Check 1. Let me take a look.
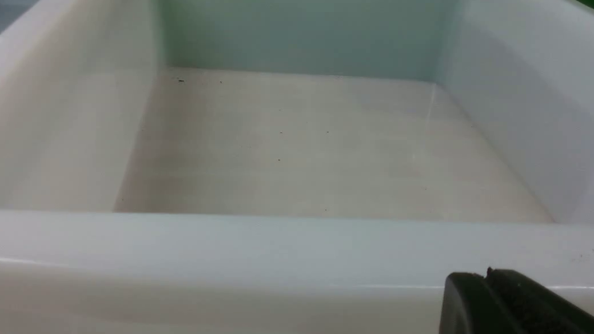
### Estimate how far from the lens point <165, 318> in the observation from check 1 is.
Close to 12.9 cm.

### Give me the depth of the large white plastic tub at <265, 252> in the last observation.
13.3 cm from the camera.

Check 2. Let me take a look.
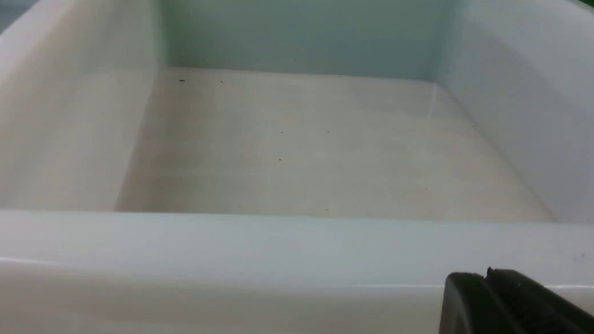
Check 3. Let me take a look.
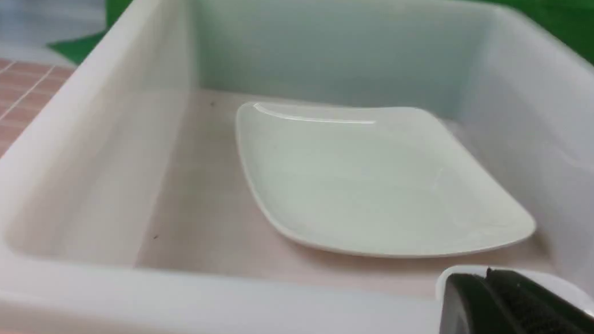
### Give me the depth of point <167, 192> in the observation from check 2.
Its depth is about 39.3 cm.

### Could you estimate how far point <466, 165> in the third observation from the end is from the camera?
Looks like 47.4 cm.

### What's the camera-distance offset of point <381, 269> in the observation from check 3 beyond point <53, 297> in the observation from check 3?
It's 24.3 cm farther away.

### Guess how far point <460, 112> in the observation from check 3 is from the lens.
About 63.6 cm from the camera.

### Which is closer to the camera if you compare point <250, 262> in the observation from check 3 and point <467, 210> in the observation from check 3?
Point <250, 262> in the observation from check 3, by the look of it.

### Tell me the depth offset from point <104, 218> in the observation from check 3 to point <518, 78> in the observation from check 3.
Point <518, 78> in the observation from check 3 is 21.8 cm farther back.

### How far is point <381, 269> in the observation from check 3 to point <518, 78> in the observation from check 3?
Just about 25.5 cm.

